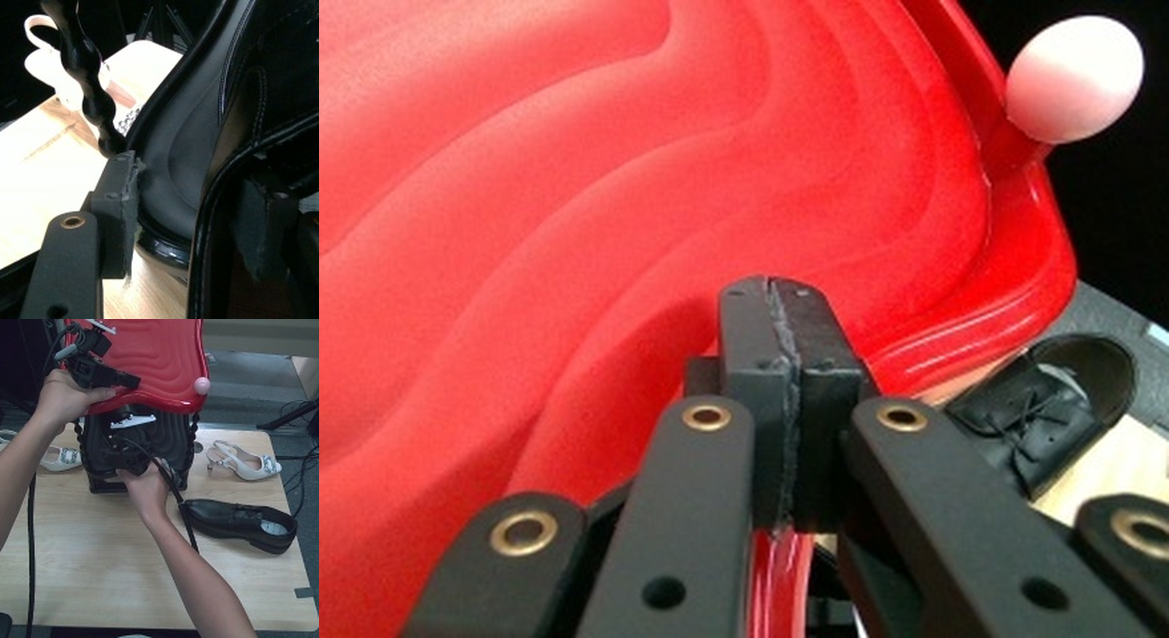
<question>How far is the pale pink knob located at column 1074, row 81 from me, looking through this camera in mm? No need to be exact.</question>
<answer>About 151 millimeters.</answer>
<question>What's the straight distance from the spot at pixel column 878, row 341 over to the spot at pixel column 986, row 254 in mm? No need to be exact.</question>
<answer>About 59 millimeters.</answer>
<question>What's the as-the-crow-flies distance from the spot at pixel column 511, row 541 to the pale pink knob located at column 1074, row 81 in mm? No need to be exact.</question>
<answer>About 166 millimeters.</answer>
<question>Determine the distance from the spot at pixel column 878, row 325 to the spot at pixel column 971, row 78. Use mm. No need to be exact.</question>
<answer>About 91 millimeters.</answer>
